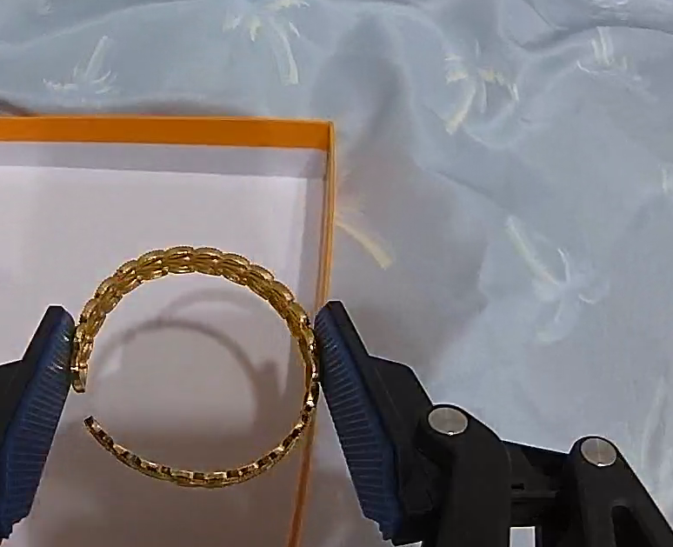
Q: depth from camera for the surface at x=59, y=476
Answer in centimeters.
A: It's 15.1 centimeters away.
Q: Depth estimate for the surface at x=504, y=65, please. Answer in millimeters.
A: It's roughly 222 millimeters from the lens.
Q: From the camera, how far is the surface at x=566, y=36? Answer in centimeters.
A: 23.1 centimeters or so.
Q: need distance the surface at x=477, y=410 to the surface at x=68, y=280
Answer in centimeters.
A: I'd say 15.6 centimeters.
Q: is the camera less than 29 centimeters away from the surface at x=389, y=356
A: yes
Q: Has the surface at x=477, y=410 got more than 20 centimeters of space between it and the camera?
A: no
